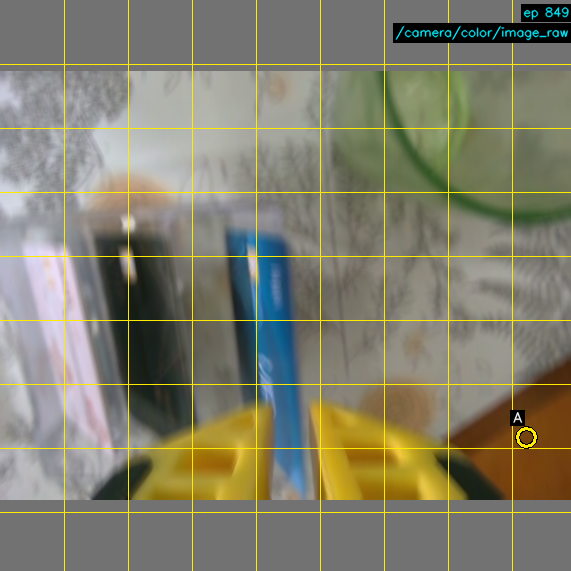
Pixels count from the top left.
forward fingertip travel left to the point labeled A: 6.9 centimetres
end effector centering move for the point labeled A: 13.4 centimetres right and 8.8 centimetres down
